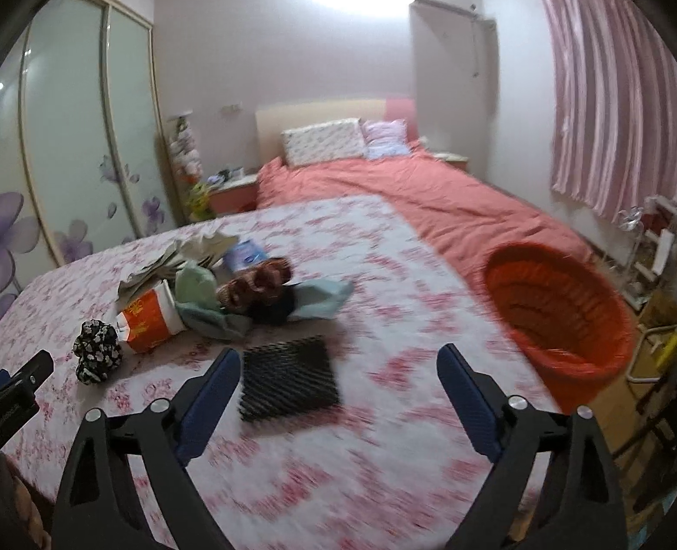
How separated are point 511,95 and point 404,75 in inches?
49.73

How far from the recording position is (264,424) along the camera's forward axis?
182 millimetres

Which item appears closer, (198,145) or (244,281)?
(244,281)

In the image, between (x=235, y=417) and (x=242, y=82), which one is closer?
(x=235, y=417)

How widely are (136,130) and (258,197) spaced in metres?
1.186

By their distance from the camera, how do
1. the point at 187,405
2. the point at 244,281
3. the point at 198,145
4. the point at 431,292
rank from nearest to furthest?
the point at 187,405, the point at 244,281, the point at 431,292, the point at 198,145

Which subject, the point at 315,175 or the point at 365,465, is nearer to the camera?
the point at 365,465

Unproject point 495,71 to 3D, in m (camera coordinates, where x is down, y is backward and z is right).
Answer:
(-2.376, -2.036, 1.810)

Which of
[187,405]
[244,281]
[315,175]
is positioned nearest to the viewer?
[187,405]

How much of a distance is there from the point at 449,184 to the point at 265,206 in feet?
3.639

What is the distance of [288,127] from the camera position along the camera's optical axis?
6.732 feet

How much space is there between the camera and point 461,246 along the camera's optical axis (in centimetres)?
84.9

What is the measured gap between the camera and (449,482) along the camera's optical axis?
13.0 cm

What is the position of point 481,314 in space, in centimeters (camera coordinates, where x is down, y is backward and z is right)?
(4.2, -25.9, 15.3)

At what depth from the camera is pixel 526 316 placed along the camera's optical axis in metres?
0.425

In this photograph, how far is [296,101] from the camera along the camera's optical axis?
201.8 centimetres

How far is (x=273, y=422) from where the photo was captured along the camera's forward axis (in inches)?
7.22

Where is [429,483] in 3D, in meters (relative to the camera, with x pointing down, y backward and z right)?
(0.140, -0.132, 0.060)

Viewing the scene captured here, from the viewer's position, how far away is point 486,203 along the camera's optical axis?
121.7 cm

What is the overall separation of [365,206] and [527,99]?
2886 millimetres

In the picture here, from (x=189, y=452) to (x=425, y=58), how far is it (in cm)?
310.1

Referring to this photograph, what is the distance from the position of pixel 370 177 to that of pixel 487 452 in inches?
69.67

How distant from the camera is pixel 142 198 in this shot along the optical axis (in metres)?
1.519
